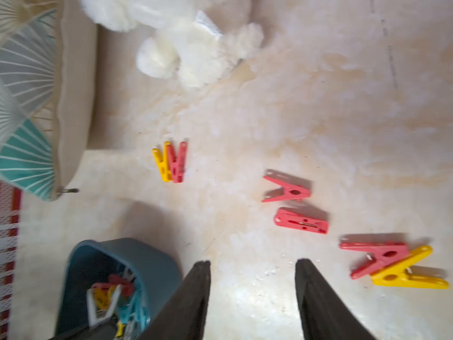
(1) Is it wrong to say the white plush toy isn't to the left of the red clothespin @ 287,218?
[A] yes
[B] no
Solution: A
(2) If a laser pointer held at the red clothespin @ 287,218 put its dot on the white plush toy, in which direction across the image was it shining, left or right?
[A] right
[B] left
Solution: B
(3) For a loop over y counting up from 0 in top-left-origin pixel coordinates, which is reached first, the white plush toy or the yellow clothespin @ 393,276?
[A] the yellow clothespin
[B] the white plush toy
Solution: B
